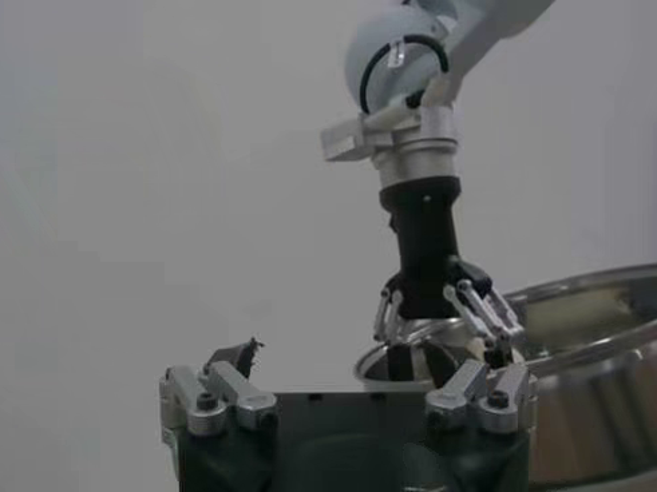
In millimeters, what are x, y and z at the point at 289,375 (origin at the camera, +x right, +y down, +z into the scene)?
(-63, 207, 704)

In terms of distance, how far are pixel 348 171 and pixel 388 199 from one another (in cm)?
40.8

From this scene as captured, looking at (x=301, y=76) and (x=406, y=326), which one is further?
(x=301, y=76)

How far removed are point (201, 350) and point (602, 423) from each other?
566 mm

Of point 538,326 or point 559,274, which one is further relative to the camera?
point 559,274

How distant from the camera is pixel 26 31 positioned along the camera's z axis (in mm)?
684

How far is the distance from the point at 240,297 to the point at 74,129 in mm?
376

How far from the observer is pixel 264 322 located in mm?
702

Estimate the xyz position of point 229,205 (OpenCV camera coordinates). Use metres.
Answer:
(-0.162, -0.066, 0.713)

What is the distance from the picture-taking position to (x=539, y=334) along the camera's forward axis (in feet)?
1.526

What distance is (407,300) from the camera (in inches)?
13.79

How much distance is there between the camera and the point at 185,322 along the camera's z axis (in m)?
0.687

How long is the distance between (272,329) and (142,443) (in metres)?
0.263

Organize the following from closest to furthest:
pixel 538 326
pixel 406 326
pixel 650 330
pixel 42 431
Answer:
1. pixel 650 330
2. pixel 406 326
3. pixel 538 326
4. pixel 42 431

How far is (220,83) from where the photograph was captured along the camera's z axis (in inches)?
28.71

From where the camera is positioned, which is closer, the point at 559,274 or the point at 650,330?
the point at 650,330

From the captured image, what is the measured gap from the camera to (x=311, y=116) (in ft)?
2.462

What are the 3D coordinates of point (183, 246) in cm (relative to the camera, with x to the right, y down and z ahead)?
(-23.1, 0.1, 69.6)

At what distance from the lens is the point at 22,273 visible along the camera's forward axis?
659 millimetres

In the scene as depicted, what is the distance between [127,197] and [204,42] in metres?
0.289

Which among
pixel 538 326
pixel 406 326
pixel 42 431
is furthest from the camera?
pixel 42 431

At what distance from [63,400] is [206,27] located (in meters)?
0.640

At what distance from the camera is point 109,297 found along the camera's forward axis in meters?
0.675
